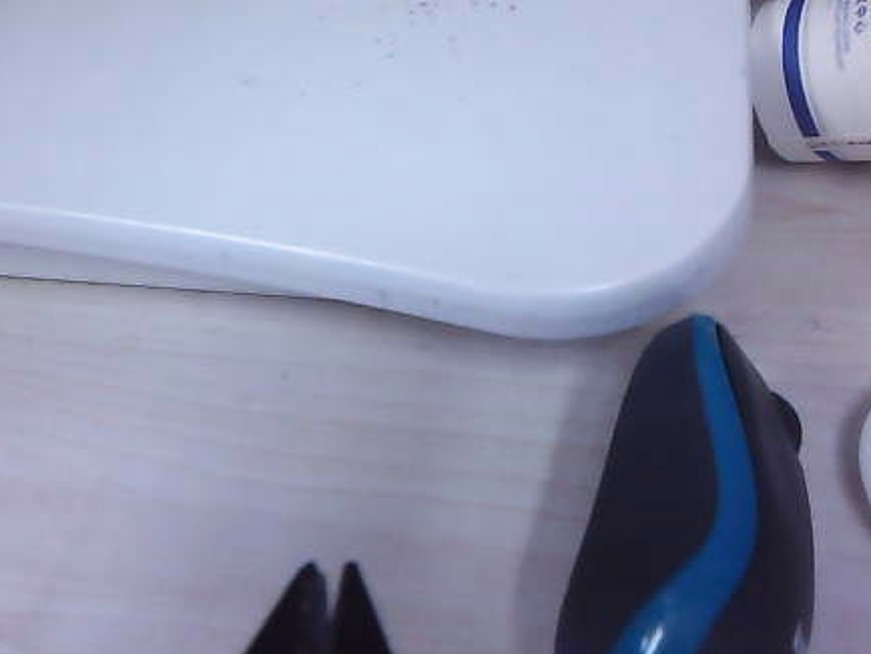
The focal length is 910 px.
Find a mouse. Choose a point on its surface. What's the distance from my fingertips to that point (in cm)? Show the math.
Where the fingertips would meet: at (335, 577), depth ≈ 9.6 cm
Mouse: at (695, 548), depth ≈ 16.5 cm
Ahead = object depth - fingertip depth = 16.5 - 9.6 = 6.9 cm
Right of the fingertips ≈ 5.8 cm
Down from the fingertips ≈ 2.2 cm
Total distance = √(ahead² + right² + down²) = √(6.9² + 5.8² + 2.2²) = 9.3 cm
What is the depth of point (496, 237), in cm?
22.3
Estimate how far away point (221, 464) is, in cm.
25.9
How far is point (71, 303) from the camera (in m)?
0.314
